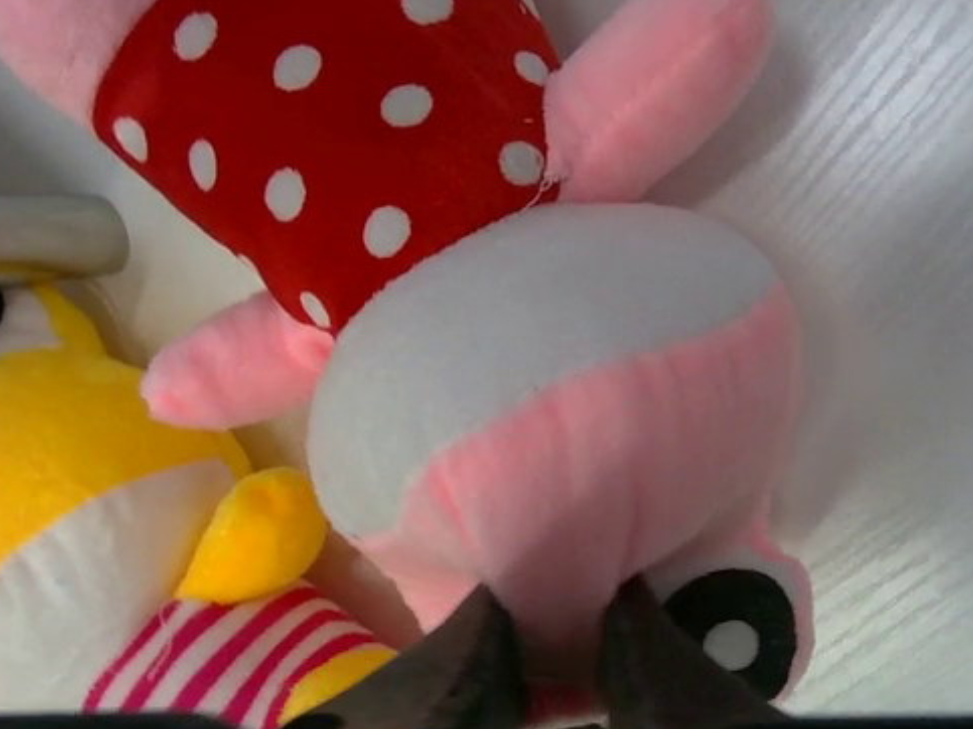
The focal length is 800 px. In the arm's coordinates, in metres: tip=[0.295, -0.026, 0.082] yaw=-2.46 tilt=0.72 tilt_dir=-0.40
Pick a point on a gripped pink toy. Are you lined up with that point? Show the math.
Gripped pink toy: at (546, 363)
Going straight down, the gripper lands at: (664, 490)
Error right in the picture ≈ 0.009 m (as if seen from straight overhead; perspective puts the point's pixel left of the landing spot)
Error up in the picture ≈ 0.043 m
Picture right, in the arm's axes = (cos(yaw), sin(yaw)) = (cos(-2.46), sin(-2.46)) = (-0.777, -0.630)
Picture up, in the arm's axes = (-sin(yaw), cos(yaw)) = (0.630, -0.777)
Move = error right * picture right + error up * picture up = 0.009 * (-0.777, -0.630) + 0.043 * (0.630, -0.777) = (0.020, -0.039) m
Goal = tip + move = (0.295, -0.026) + (0.020, -0.039) = (0.315, -0.065) m
Length of the move = sqrt(0.020^2 + (-0.039)^2) = 0.044 m
Lined up (within 0.02 m)? 0.044 >= 0.02, so no
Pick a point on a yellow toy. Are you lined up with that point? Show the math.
Yellow toy: at (127, 566)
Going straight down, the gripper lands at: (664, 490)
Error right in the picture ≈ -0.120 m
Error up in the picture ≈ -0.015 m
Picture right, in the arm's axes = (cos(yaw), sin(yaw)) = (cos(-2.46), sin(-2.46)) = (-0.777, -0.630)
Picture up, in the arm's axes = (-sin(yaw), cos(yaw)) = (0.630, -0.777)
Move = error right * picture right + error up * picture up = -0.120 * (-0.777, -0.630) + (-0.015) * (0.630, -0.777) = (0.084, 0.087) m
Goal = tip + move = (0.295, -0.026) + (0.084, 0.087) = (0.379, 0.061) m
Length of the move = sqrt(0.084^2 + 0.087^2) = 0.121 m
Lined up (within 0.02 m)? 0.121 >= 0.02, so no
